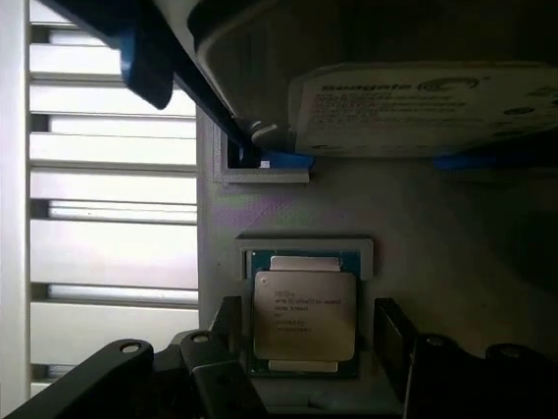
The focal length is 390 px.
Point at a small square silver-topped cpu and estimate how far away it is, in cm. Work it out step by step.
Pixel: (303, 309)
Edge pixels: (253, 314), (355, 317)
Size in pixels = sqrt((355 - 253)^2 + (317 - 314)^2) = 102 px
Actual size ≈ 4.1 cm
Depth = focal length * actual size / size in pixels = 390 * 4.1 / 102 = 15.7 cm
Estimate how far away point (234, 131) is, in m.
0.107
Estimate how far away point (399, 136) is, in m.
0.105
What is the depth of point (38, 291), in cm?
18.4
